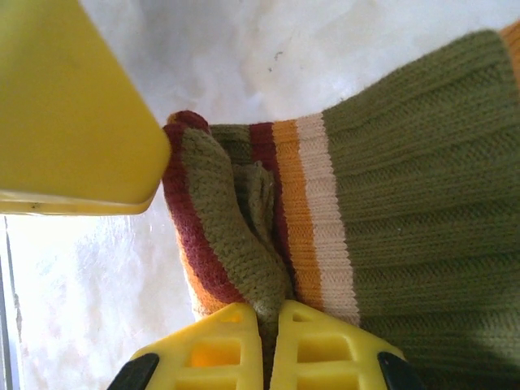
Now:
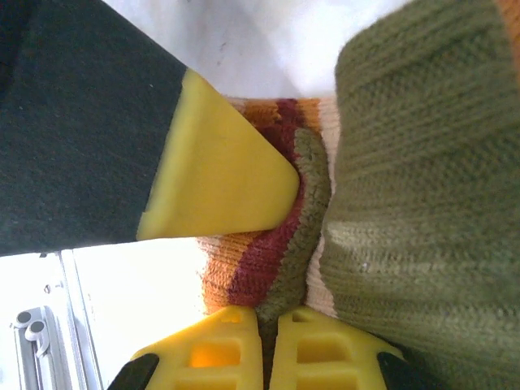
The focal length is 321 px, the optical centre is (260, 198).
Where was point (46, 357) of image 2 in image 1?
out of view
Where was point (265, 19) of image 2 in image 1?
[336, 43]
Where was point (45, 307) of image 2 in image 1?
out of view
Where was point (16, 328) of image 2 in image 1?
out of view
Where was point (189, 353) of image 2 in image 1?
on the gripper
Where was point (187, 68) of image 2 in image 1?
moved
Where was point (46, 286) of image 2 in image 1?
out of view
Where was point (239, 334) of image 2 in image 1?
on the gripper
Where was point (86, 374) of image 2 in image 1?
out of view
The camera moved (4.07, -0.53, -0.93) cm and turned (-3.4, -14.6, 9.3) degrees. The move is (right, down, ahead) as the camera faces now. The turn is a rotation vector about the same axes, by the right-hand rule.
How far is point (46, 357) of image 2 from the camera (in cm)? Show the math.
Match in image 1: out of view, so can't triangulate
Depth ≈ 25.2 cm
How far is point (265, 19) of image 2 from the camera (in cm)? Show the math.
Match in image 1: (336, 43)
Lens distortion: small
Corrected for the turn = (336, 43) rotated by (3.4, 14.6, -9.3) degrees = (402, -16)
Disparity in x = 402 - 265 = 137 px
Pixels from centre = 402 - 260 = 142 px
Depth = (focal length · move right - pixels from centre · move ahead) / disparity = (321 · 4.07 - 142 · (-0.93)) / 137 = (1306.47 - (-132.06)) / 137 = 1438.53 / 137 = 10.5 cm
